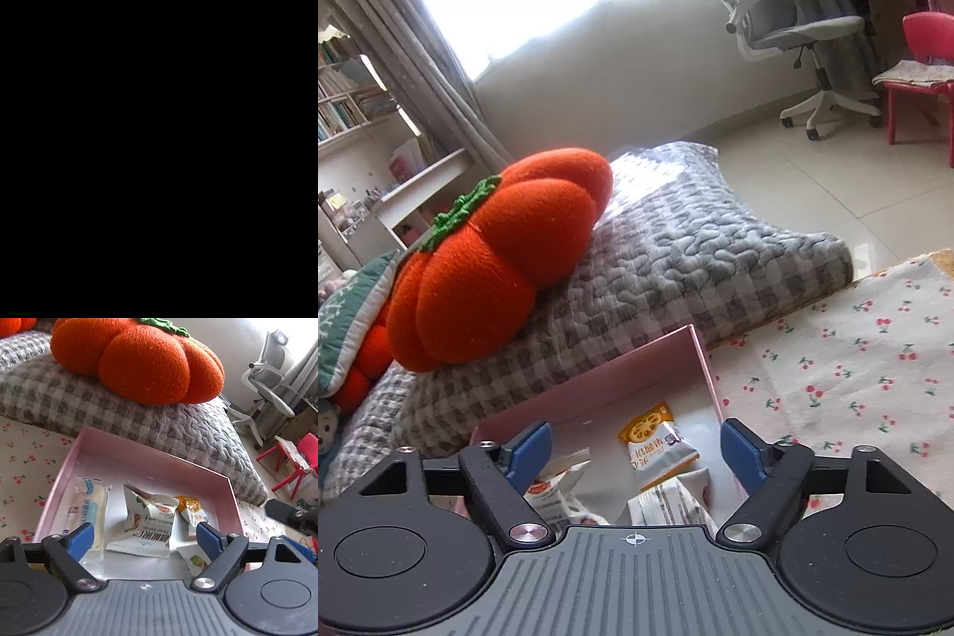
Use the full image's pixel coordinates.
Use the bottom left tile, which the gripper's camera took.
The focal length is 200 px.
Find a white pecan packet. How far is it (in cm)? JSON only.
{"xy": [149, 524], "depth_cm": 20.2}
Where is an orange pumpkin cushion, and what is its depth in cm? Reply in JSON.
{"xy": [136, 354], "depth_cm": 23.7}
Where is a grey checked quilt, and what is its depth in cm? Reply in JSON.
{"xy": [93, 404], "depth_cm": 29.6}
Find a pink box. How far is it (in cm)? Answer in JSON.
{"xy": [147, 453], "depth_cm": 30.1}
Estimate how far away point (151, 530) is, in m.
0.20
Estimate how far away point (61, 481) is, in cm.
21.1
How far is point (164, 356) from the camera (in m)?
0.24
